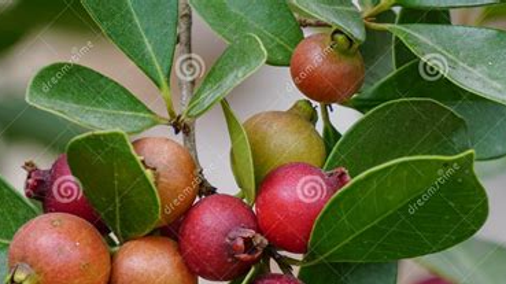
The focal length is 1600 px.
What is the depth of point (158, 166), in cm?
45.9
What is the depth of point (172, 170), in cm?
45.9
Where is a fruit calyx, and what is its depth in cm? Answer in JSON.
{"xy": [246, 244], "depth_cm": 45.6}
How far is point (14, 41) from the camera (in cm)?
65.1
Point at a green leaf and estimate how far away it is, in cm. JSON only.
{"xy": [466, 104], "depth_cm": 51.0}
